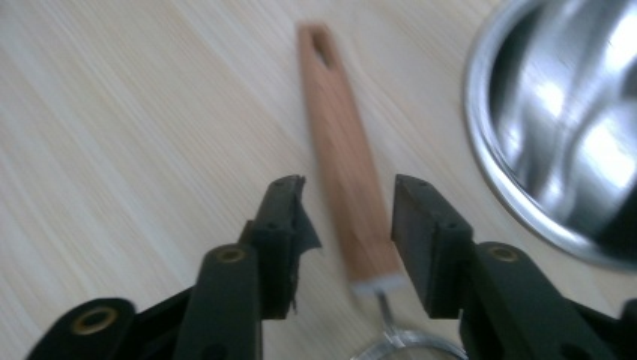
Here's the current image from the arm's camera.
How big is the wooden handle at [341, 173] along its longest side? Approximately 4.8 inches
Any idea how wide the wooden handle at [341, 173] is? Approximately 0.9 inches
Distance of the wooden handle at [341, 173] from the lens? Approximately 5.7 inches
